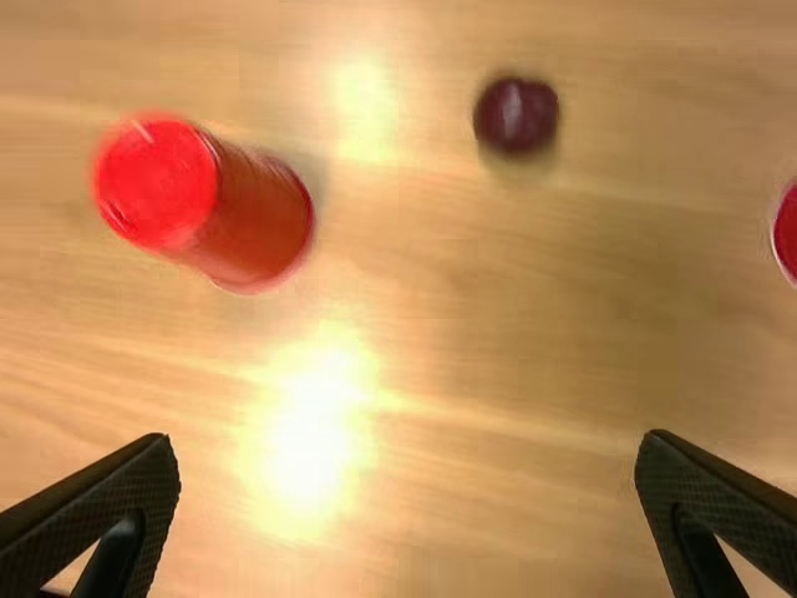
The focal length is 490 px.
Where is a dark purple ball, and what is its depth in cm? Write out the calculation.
Pixel: (517, 115)
Edge pixels: (473, 116), (558, 116)
Span in the image = 558 - 473 = 85 px
True span ~ 5.0 cm
Distance = focal length * true span / span in the image = 490 * 5.0 / 85 = 28.8 cm
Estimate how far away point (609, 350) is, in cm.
31.6
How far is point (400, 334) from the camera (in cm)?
32.6
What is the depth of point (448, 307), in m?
0.324
